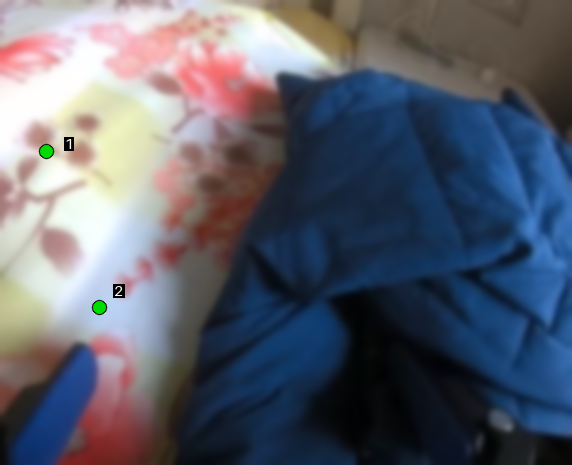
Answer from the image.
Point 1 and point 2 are eight centimetres apart.
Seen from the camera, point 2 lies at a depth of thirteen centimetres.
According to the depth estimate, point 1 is fifteen centimetres from the camera.
